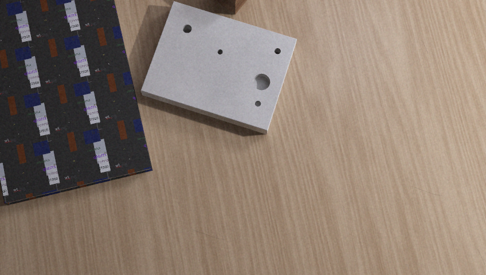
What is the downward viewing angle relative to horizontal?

about 77 degrees

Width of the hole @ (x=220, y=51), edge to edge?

about 0.2 inches

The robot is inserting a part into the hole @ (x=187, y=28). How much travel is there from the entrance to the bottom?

about 0.5 inches

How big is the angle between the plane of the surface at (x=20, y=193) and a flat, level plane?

about 0 degrees

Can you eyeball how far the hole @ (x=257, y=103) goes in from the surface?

about 0.2 inches

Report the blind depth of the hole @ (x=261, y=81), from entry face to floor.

about 0.4 inches

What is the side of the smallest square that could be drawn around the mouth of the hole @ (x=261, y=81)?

about 0.7 inches

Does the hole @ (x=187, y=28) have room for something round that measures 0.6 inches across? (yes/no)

no

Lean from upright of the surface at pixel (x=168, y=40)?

about 90 degrees

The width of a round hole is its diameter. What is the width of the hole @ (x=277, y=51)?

about 0.3 inches

